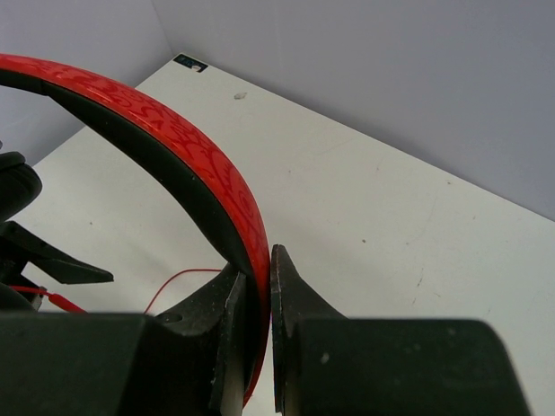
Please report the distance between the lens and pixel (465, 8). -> Pixel (465, 8) sits about 46.4 centimetres away.
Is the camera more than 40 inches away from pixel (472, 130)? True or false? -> False
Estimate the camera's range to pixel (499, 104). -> Roughly 52.4 centimetres from the viewpoint.
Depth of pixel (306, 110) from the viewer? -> Looks like 80.5 centimetres.
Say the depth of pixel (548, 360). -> 48.5 centimetres.
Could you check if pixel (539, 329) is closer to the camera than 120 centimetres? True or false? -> True
